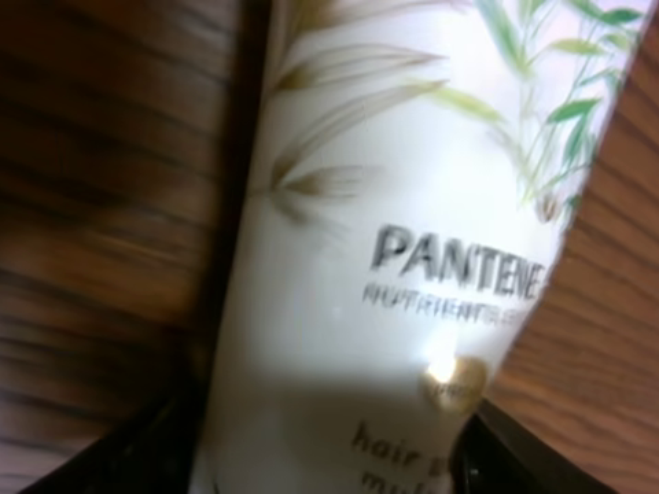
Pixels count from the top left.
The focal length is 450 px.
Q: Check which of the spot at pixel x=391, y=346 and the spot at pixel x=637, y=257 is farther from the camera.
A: the spot at pixel x=637, y=257
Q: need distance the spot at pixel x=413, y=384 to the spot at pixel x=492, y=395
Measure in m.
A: 0.099 m
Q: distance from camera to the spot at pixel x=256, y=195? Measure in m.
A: 0.070 m
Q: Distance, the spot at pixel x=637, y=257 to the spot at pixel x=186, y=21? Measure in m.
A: 0.162 m
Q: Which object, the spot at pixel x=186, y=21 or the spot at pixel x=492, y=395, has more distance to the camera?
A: the spot at pixel x=492, y=395
